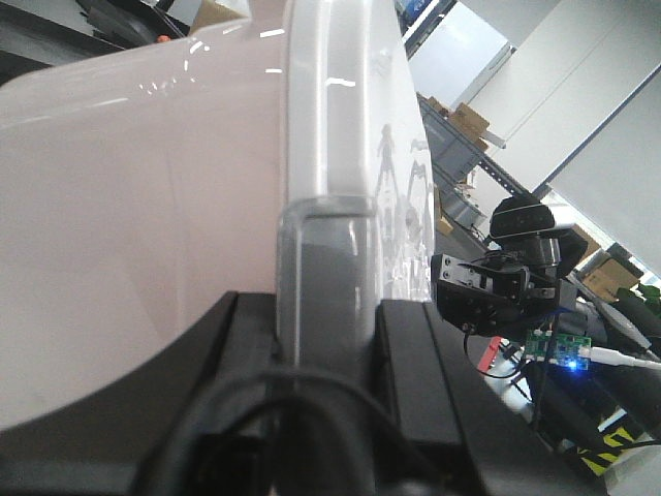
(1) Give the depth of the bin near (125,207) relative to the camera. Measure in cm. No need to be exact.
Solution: 17 centimeters
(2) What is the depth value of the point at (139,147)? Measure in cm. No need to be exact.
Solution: 17 centimeters
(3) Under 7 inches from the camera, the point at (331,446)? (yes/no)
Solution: Yes
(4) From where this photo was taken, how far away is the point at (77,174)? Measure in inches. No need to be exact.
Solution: 7 inches
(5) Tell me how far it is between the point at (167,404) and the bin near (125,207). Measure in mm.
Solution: 117 millimeters
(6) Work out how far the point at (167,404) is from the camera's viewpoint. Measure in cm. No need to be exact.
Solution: 7 centimeters
